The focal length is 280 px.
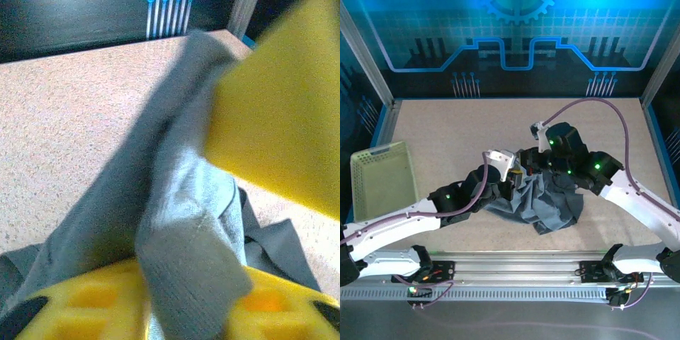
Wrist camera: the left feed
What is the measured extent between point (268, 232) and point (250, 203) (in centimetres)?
6.0

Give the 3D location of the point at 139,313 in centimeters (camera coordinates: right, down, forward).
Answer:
(-0.7, 3.4, 6.4)

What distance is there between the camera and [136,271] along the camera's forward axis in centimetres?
7.7

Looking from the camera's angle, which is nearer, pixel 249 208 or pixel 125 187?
pixel 125 187

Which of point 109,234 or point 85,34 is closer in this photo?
point 109,234

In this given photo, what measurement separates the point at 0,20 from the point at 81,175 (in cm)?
33.2

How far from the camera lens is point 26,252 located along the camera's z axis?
11.51 inches

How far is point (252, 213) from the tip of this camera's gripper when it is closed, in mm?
317

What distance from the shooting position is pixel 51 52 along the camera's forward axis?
569mm

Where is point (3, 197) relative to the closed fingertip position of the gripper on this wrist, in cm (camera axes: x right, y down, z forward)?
(-21.5, 0.1, 26.0)

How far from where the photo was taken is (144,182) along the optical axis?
0.231ft

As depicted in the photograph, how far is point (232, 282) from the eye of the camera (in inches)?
2.51

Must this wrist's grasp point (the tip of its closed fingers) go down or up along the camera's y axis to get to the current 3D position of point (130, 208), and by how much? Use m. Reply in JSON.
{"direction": "up", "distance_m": 0.024}

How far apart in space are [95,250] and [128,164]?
3.0cm

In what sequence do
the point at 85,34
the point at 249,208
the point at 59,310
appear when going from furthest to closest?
the point at 85,34, the point at 249,208, the point at 59,310

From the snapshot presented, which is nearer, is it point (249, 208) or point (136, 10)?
point (249, 208)

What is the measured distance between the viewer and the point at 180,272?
61 mm

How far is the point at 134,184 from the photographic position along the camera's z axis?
7.1cm

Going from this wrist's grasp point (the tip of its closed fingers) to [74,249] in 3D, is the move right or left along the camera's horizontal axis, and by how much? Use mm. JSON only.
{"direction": "left", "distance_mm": 32}

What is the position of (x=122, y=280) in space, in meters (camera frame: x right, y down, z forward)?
(-0.012, 0.029, 0.072)

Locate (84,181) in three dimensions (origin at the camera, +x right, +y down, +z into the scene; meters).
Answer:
(-0.120, 0.016, 0.386)

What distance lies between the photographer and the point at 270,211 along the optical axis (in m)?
0.405

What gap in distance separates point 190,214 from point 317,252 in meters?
0.383

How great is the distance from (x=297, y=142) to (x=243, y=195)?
36.4 centimetres

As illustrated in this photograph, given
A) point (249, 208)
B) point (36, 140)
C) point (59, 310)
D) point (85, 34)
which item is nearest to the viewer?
point (59, 310)

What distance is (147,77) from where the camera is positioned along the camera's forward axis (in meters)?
0.560

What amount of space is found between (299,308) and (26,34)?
0.620 metres
